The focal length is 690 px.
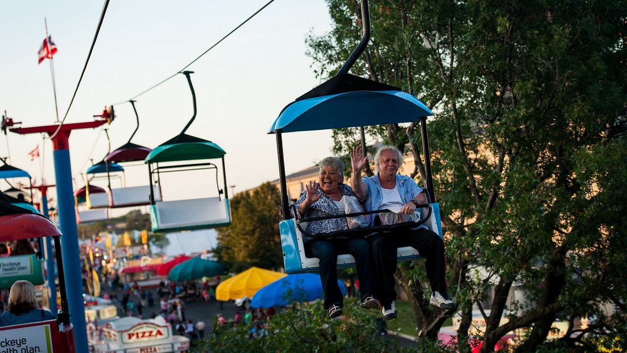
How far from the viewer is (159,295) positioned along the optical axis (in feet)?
153

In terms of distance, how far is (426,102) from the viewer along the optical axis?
43.1 feet

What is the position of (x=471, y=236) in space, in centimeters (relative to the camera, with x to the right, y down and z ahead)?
(284, 108, 1241)

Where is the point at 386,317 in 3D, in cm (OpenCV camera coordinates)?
(60, 117, 575)

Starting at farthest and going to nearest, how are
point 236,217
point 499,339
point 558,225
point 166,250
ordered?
point 166,250 > point 236,217 > point 499,339 > point 558,225

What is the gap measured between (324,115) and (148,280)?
53575 mm

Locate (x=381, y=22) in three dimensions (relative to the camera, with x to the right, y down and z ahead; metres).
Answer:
(1.30, -2.92, 13.12)

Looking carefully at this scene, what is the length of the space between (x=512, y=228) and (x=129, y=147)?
8197 millimetres

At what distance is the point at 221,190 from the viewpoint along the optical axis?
12.9m

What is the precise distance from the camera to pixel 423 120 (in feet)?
22.4

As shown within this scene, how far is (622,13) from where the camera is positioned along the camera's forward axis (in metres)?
12.9

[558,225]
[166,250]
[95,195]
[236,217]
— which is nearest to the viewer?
[558,225]

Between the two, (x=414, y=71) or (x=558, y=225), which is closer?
(x=558, y=225)

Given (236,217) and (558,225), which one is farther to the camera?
(236,217)

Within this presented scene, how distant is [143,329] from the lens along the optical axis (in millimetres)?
20000

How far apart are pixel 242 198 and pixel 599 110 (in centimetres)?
4095

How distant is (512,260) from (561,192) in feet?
4.61

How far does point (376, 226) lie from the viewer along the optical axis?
607cm

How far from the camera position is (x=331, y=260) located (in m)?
5.98

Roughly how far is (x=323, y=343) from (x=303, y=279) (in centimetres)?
292

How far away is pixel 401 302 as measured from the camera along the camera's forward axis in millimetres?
35906

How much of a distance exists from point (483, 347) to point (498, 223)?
341 cm
